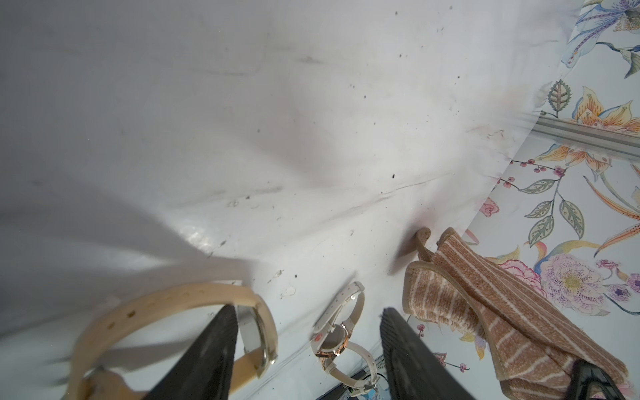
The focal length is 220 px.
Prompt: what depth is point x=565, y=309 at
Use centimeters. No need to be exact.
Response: The camera is 52 centimeters from point x=565, y=309.

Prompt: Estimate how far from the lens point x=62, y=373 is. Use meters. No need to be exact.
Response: 0.08 meters from the camera.

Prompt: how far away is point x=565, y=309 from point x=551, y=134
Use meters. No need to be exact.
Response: 0.43 meters

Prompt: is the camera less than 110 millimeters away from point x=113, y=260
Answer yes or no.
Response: yes

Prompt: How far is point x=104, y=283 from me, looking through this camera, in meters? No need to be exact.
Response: That's 0.07 meters.

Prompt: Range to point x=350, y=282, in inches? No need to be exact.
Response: About 9 inches.

